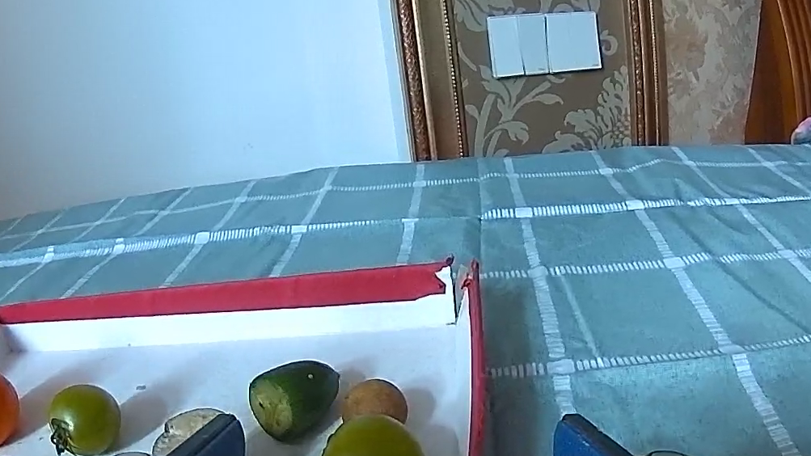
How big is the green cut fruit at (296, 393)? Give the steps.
Physical span ≈ 3.9 cm
Edges: (258, 421), (331, 368)
Span in pixels = √((331 - 258)² + (421 - 368)²) = 90 px
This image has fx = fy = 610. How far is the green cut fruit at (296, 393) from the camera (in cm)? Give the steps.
Distance from the camera = focal length · physical span / span in pixels = 610 · 3.9 / 90 = 26.4 cm
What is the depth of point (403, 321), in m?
0.320
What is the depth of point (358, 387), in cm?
24.3
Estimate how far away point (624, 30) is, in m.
0.822
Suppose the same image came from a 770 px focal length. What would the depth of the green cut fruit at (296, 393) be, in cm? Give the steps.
Distance from the camera = focal length · physical span / span in pixels = 770 · 3.9 / 90 = 33.4 cm
